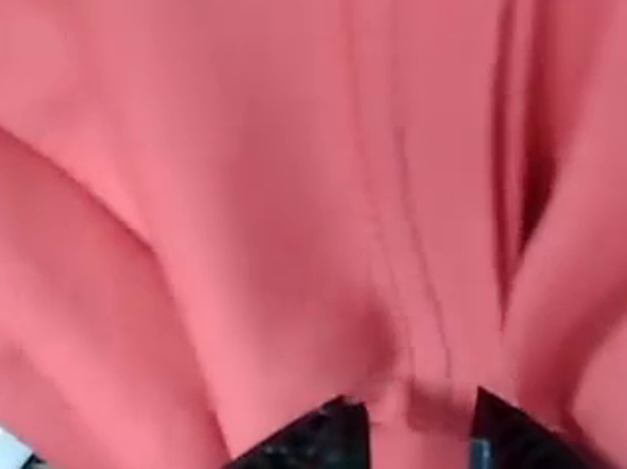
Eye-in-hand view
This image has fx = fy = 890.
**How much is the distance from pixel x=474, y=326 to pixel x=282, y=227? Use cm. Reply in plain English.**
A string stretched from pixel x=474, y=326 to pixel x=282, y=227 would measure 3.0 cm.

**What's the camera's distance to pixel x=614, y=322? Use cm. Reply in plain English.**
The range from the camera to pixel x=614, y=322 is 11.3 cm.

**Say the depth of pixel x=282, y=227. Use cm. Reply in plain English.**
The distance from the camera to pixel x=282, y=227 is 12.4 cm.

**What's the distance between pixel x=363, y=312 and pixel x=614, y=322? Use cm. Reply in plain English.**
From pixel x=363, y=312 to pixel x=614, y=322 it is 3.6 cm.

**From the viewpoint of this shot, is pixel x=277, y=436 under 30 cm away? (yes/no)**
yes

